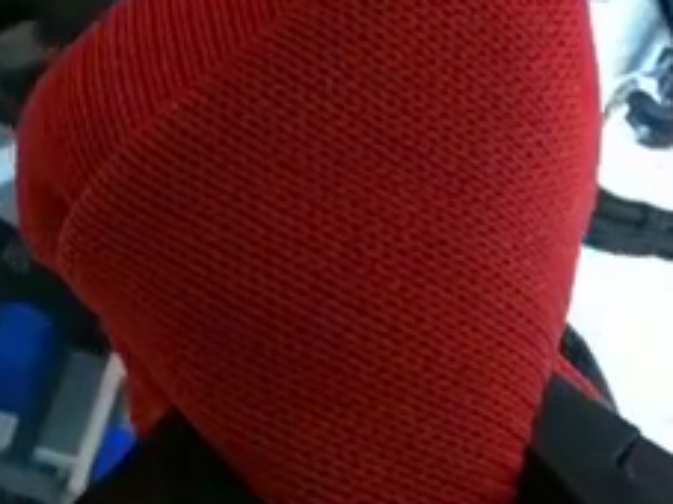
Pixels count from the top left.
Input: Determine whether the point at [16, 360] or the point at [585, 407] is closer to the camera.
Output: the point at [585, 407]
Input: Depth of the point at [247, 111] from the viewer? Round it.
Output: 8 centimetres
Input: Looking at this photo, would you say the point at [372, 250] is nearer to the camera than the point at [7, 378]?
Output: yep
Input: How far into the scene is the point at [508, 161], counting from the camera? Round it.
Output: 8 centimetres
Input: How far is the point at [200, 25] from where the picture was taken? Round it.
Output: 8 centimetres
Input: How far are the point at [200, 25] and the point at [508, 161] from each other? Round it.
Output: 3 centimetres
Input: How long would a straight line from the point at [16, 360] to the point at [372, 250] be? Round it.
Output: 392 centimetres
